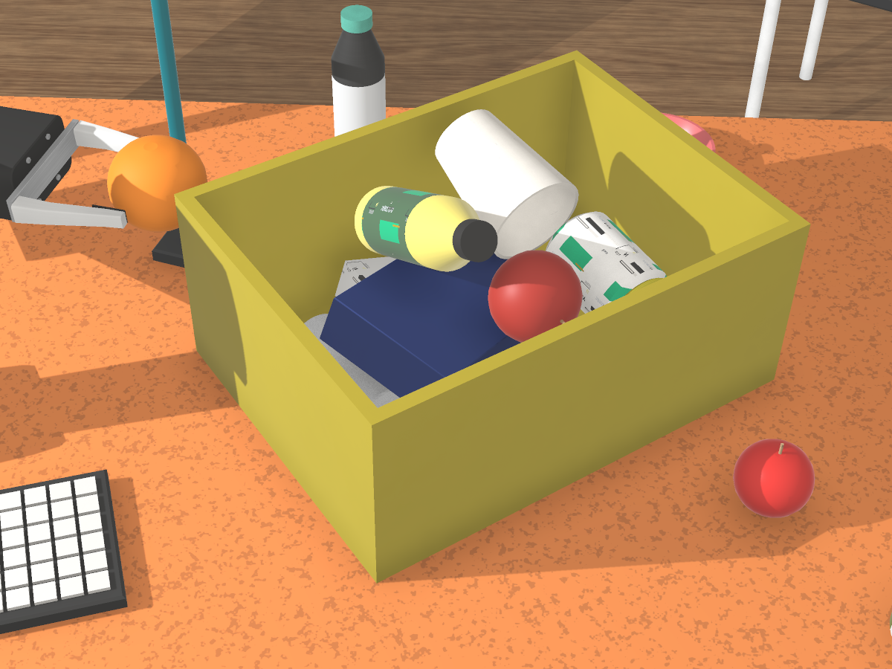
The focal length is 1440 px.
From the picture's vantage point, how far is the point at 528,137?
1.318 m

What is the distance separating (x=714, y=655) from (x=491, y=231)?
342 mm

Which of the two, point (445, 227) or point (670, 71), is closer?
point (445, 227)

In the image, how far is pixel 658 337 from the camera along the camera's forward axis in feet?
3.586

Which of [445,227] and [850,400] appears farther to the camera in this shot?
[850,400]

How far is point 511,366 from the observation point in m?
1.007

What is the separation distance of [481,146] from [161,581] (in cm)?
42.9

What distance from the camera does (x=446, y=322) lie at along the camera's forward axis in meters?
1.114

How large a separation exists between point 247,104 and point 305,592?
2.132ft

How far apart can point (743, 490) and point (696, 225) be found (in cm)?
24.8

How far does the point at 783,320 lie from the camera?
1186mm

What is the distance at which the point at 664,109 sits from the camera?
3174 millimetres

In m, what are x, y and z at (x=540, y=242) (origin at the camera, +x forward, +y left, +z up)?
(1.218, -0.080, 0.078)

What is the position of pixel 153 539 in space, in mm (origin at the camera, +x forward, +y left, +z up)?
(1099, 223, -156)

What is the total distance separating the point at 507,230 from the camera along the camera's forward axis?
4.003 ft

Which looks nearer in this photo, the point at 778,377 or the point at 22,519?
the point at 22,519

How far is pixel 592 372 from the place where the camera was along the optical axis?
3.509ft
